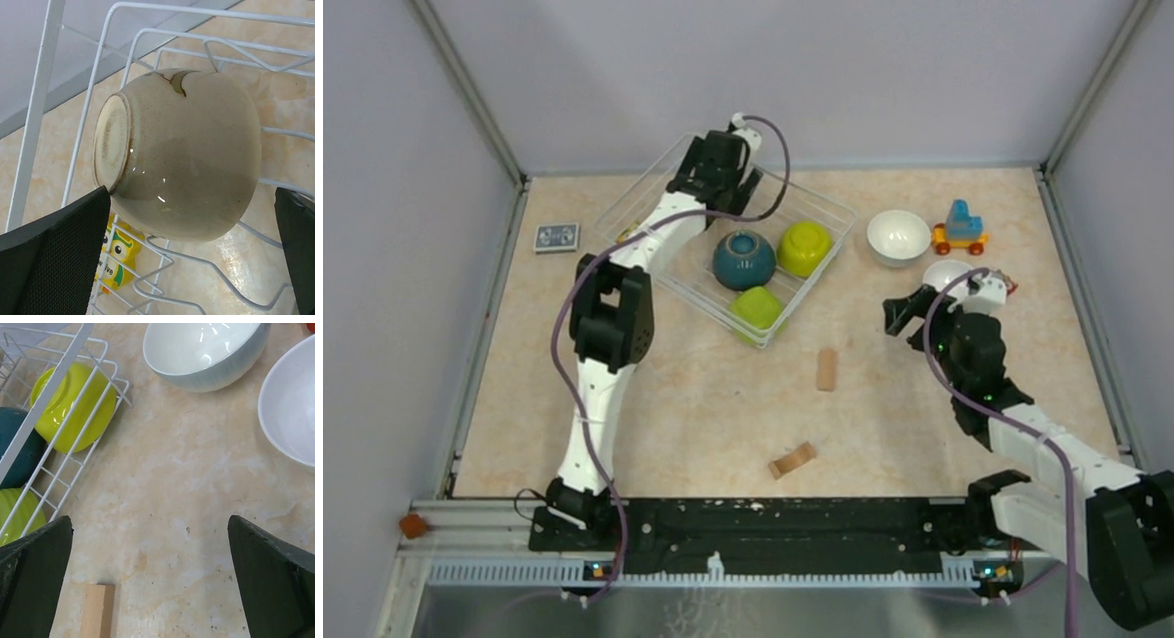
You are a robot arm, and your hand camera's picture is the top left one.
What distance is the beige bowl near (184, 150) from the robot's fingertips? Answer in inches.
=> 1.1
